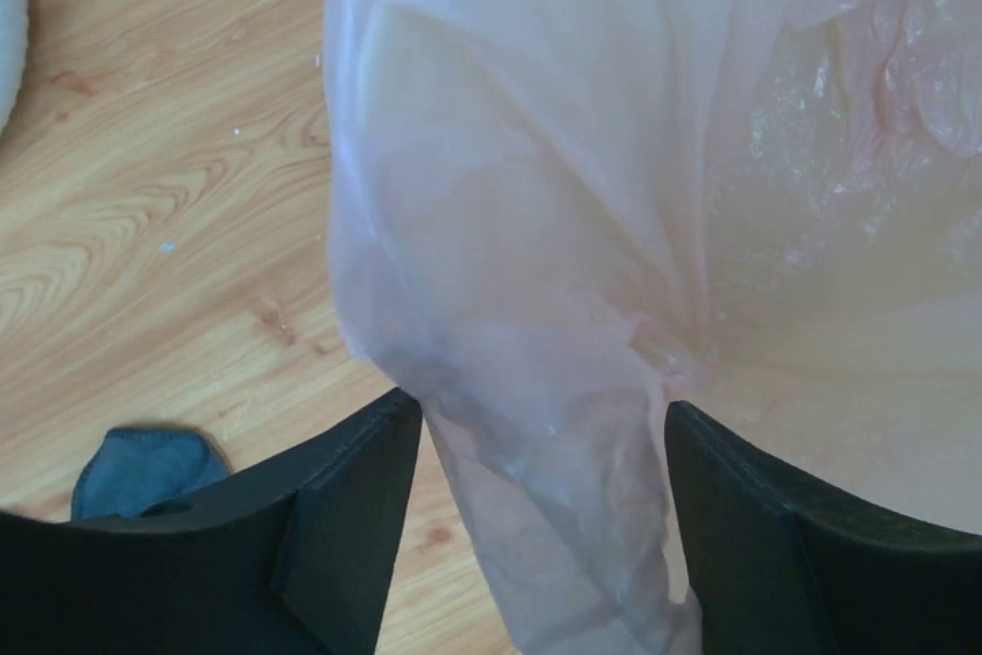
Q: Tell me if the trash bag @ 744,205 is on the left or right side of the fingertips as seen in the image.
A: right
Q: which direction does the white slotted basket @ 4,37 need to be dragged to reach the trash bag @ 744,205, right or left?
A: right
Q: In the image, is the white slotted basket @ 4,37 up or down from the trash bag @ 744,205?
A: up
